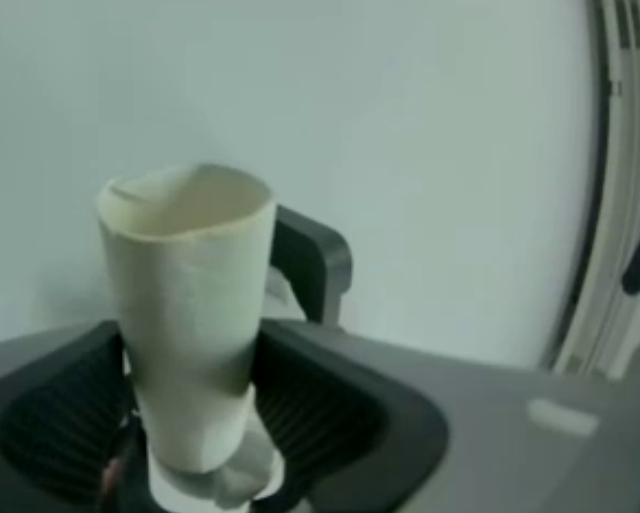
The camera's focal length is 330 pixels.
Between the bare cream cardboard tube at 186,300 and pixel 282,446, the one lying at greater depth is pixel 282,446.
